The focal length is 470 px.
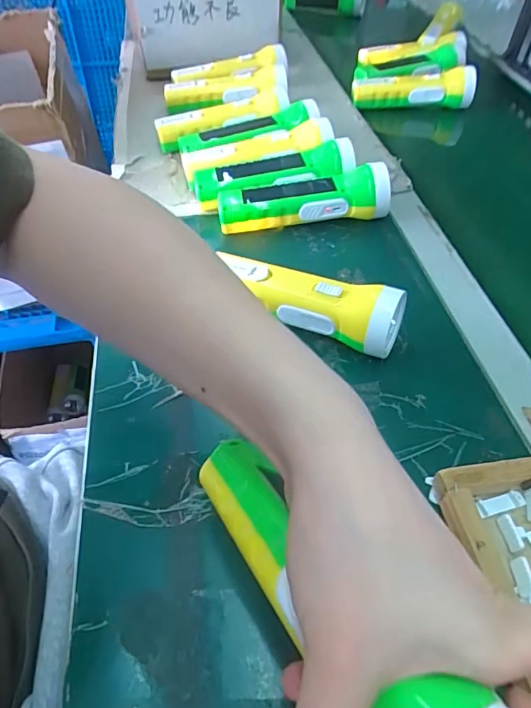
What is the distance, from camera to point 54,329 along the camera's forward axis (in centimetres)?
62.1

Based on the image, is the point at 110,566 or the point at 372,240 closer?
the point at 110,566

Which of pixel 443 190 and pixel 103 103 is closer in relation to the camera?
pixel 443 190

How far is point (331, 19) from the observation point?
1.003 m

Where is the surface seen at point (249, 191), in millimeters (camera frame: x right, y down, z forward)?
(-16, -164, 474)

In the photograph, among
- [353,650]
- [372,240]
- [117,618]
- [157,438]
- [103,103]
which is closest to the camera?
[353,650]

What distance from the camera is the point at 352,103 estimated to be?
0.675m

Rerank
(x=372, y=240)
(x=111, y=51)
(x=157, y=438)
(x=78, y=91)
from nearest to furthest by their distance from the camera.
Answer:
(x=157, y=438), (x=372, y=240), (x=78, y=91), (x=111, y=51)

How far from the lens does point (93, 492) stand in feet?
0.990

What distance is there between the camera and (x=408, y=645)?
0.145 meters

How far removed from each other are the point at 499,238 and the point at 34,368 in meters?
1.126

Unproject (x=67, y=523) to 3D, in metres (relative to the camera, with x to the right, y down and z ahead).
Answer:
(-0.158, 0.135, 0.375)

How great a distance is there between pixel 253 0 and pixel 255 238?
17.77 inches

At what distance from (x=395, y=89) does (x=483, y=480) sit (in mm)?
593

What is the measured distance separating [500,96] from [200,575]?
34.10 inches

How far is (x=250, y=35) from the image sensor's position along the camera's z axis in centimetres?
75.0

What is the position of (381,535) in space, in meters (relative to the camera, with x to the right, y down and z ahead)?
(0.038, 0.059, 0.154)

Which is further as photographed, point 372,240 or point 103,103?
point 103,103

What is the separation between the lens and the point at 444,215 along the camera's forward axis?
2.353 feet

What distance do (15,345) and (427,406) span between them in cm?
52.7

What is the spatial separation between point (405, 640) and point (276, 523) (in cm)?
7.5

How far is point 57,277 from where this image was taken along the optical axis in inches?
9.52

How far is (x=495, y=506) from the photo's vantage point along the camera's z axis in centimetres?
28.3
